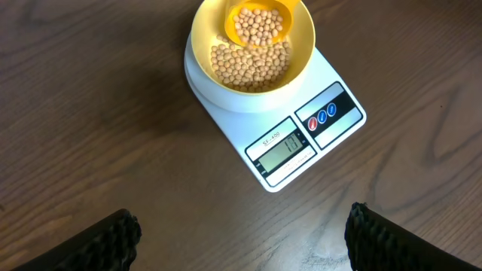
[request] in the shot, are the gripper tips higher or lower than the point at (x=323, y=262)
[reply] higher
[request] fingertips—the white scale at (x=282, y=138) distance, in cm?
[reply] about 19.6cm
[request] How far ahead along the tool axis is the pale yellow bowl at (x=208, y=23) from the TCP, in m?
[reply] about 0.203m
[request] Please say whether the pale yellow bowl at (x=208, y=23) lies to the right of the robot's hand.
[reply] no
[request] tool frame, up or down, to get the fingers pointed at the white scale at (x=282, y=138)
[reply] down
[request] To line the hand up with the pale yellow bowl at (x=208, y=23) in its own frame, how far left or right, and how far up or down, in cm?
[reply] 3.5cm to the left and 6.5cm up
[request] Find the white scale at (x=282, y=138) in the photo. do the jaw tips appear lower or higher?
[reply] lower
